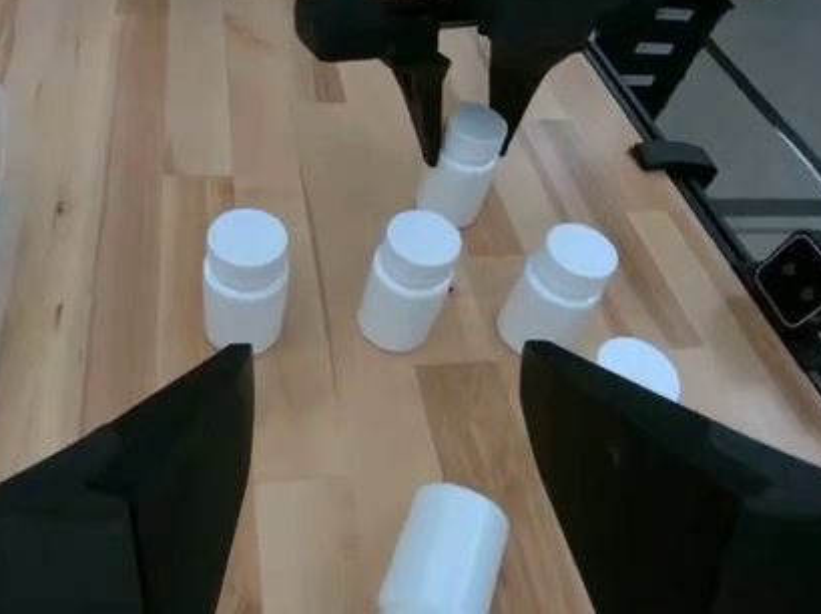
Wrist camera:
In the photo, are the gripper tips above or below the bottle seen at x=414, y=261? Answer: Below.
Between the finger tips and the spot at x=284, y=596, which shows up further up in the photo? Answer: The finger tips.
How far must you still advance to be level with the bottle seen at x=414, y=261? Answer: Approx. 0.181 m.
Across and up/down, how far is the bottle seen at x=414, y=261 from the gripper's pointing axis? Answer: Right by 0.025 m / down by 0.047 m.
